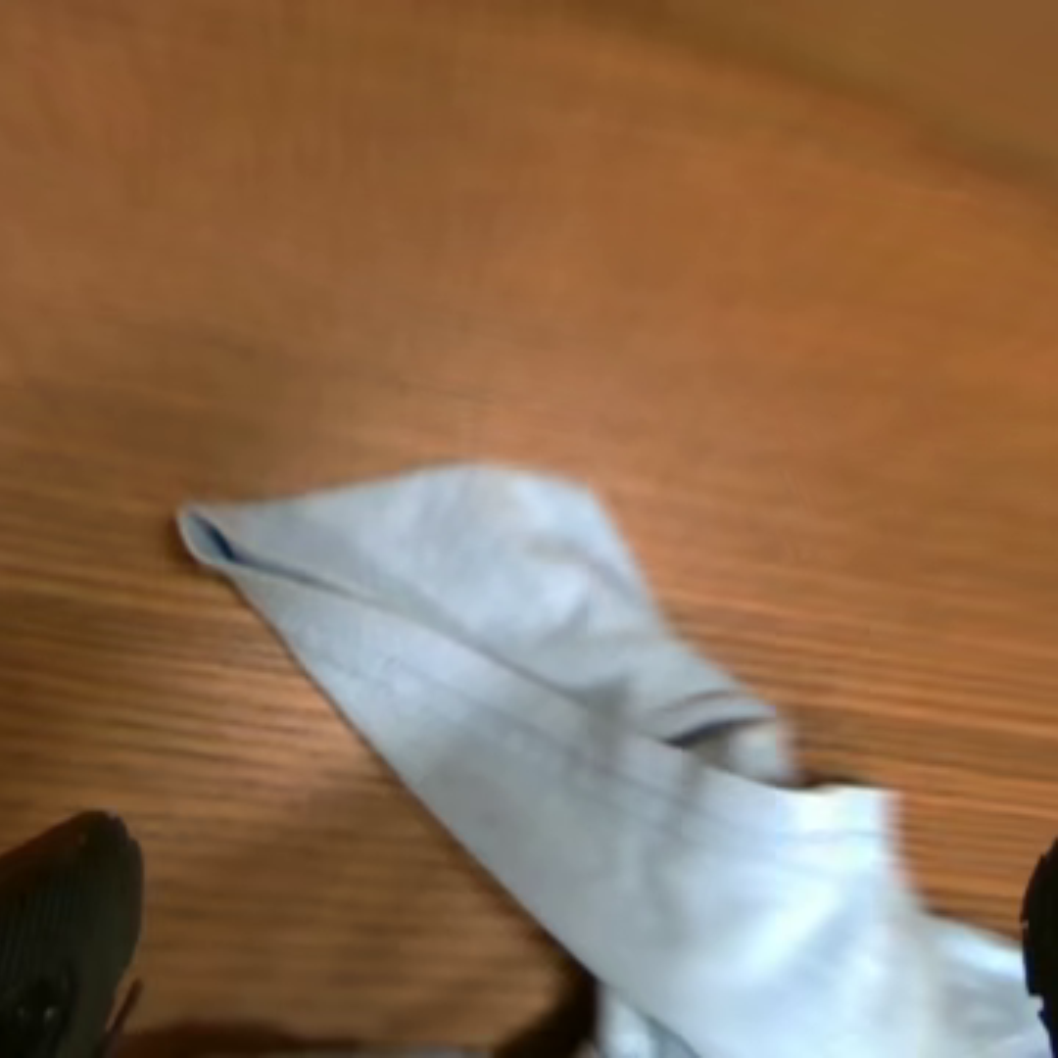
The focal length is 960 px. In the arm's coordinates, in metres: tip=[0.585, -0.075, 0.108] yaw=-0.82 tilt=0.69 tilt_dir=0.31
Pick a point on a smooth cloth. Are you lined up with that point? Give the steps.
Smooth cloth: pixel (448, 586)
Going straight down, the gripper lands at: (411, 774)
Gap right in the image ≈ 0.005 m
Gap up in the image ≈ 0.038 m
Image right, in the arm's axes = (cos(yaw), sin(yaw)) = (cos(-0.82), sin(-0.82)) = (0.682, -0.731)
Image up, in the arm's axes = (-sin(yaw), cos(yaw)) = (0.731, 0.682)
Move = gap right × image right + gap up × image up = 0.005 × (0.682, -0.731) + 0.038 × (0.731, 0.682) = (0.031, 0.022) m
Goal = tip + move = (0.585, -0.075) + (0.031, 0.022) = (0.616, -0.053) m
Distance to move = √(0.031² + 0.022²) = 0.038 m
Lined up (within 0.02 m)? 0.038 ≥ 0.02, so no
